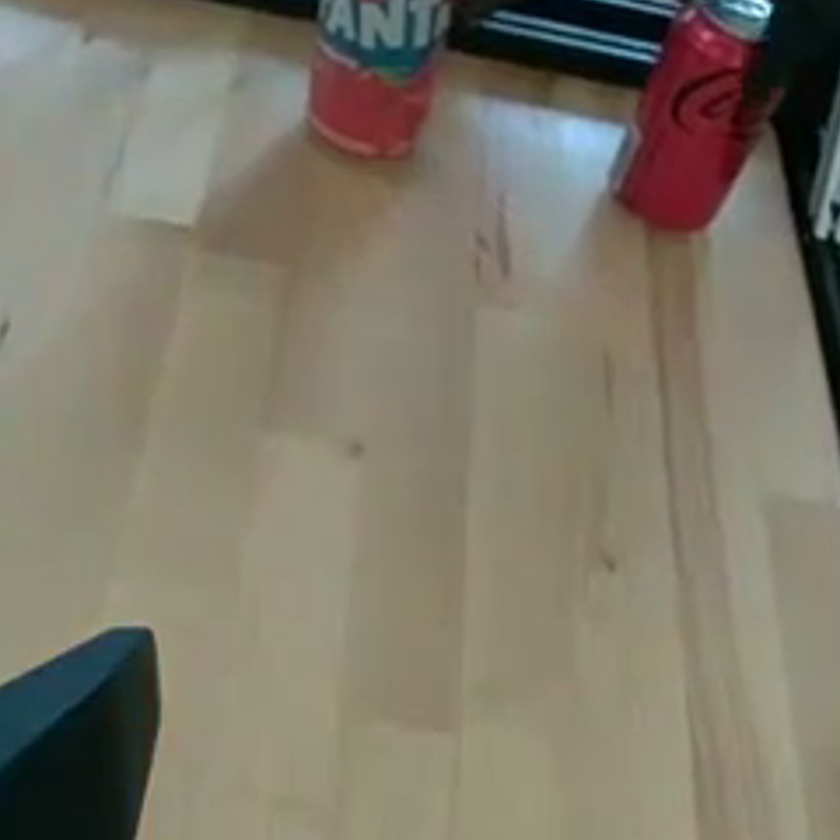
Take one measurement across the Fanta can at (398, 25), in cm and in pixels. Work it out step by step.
Actual size ~ 6.3 cm
Edges: (316, 13), (444, 32)
Size in the image = sqrt((444 - 316)**2 + (32 - 13)**2) = 129 px
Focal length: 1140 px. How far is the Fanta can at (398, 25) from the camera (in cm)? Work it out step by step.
Depth = focal length * actual size / size in the image = 1140 * 6.3 / 129 = 55.7 cm
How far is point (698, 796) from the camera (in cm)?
43.8
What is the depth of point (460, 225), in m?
0.59
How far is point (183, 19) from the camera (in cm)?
64.6
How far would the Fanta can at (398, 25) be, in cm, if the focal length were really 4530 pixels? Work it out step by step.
Depth = focal length * actual size / size in the image = 4530 * 6.3 / 129 = 221.2 cm
